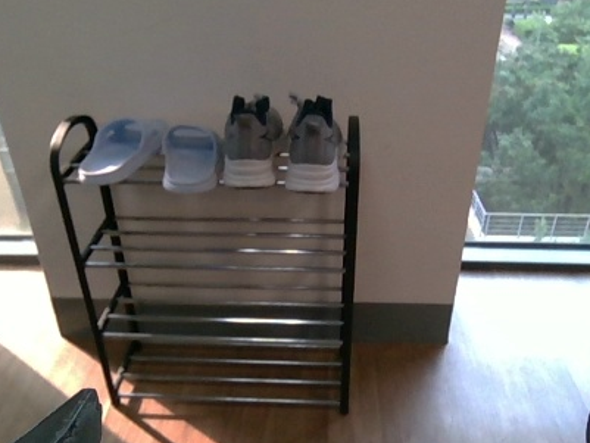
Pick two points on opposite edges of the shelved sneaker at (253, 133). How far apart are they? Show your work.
True span: about 14.2 cm
Opposite edges: (253, 99), (253, 187)
Span in pixels = 187 - 99 = 88 px
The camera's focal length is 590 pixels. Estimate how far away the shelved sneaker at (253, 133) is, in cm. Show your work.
Depth = focal length * true span / span in pixels = 590 * 14.2 / 88 = 95.2 cm
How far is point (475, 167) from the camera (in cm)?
111.4
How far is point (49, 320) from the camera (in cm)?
140.0
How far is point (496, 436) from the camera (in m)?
1.093
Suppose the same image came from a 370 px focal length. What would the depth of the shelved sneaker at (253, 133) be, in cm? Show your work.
Depth = focal length * true span / span in pixels = 370 * 14.2 / 88 = 59.7 cm
